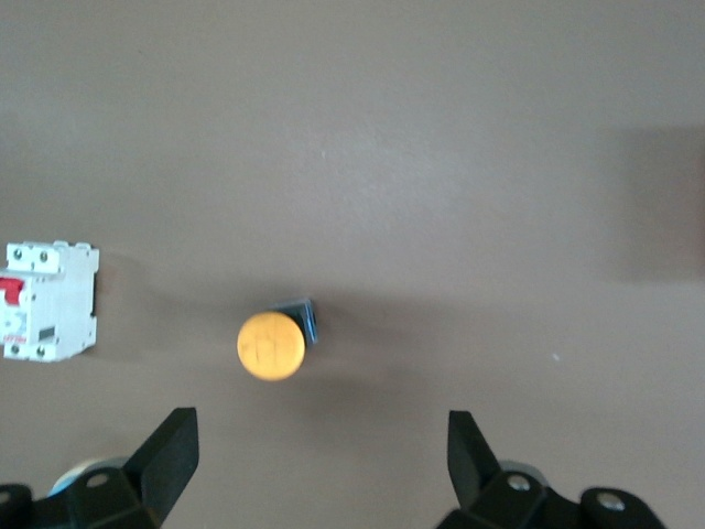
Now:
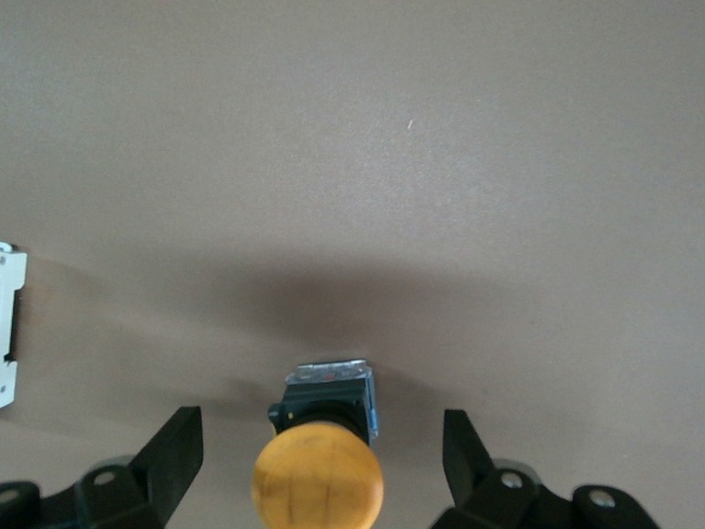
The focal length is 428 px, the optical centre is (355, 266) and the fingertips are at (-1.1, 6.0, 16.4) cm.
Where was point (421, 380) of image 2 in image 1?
[344, 309]
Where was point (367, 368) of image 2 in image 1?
[309, 301]
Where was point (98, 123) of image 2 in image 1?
[137, 168]
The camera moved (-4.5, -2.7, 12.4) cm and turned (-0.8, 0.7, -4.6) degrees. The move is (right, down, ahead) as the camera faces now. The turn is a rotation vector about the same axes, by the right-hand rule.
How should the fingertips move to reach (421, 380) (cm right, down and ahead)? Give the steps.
In image 1: (344, 309)
Lens distortion: small
Corrected for the turn = (344, 309) rotated by (0.8, -0.7, 4.6) degrees = (336, 302)
Disparity in x = 336 - 421 = -85 px
Pixels from centre = 336 - 355 = -19 px
Depth = (focal length · move right - pixels from centre · move ahead) / disparity = (428 · (-4.5) - (-19) · 12.4) / (-85) = (-1926 - (-235.6)) / (-85) = -1690.4 / (-85) = 19.9 cm
Right of the camera = (x - centre x) · depth / focal length = (421 - 355) · 19.9 / 428 = 3.1 cm
Down from the camera = (y - centre y) · depth / focal length = (380 - 266) · 19.9 / 428 = 5.3 cm
Offset = (right, down, depth) - fingertips = (3.1, 5.3, 19.9) - (-1.1, 6.0, 16.4) = (4.2, -0.7, 3.5) cm
If I closed now, would that point be between the fingertips? no
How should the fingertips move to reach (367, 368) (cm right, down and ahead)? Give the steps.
In image 1: (309, 301)
Lens distortion: small
Corrected for the turn = (309, 301) rotated by (0.8, -0.7, 4.6) degrees = (301, 291)
Disparity in y = 291 - 368 = -77 px
Pixels from centre = 291 - 266 = 25 px
Depth = (focal length · move down - pixels from centre · move ahead) / disparity = (428 · (-2.7) - 25 · 12.4) / (-77) = (-1155.6 - 310) / (-77) = -1465.6 / (-77) = 19.0 cm
Right of the camera = (x - centre x) · depth / focal length = (367 - 355) · 19.0 / 428 = 0.5 cm
Down from the camera = (y - centre y) · depth / focal length = (368 - 266) · 19.0 / 428 = 4.5 cm
Offset = (right, down, depth) - fingertips = (0.5, 4.5, 19.0) - (-1.1, 6.0, 16.4) = (1.6, -1.5, 2.6) cm
If I closed now, would that point be between the fingertips? no
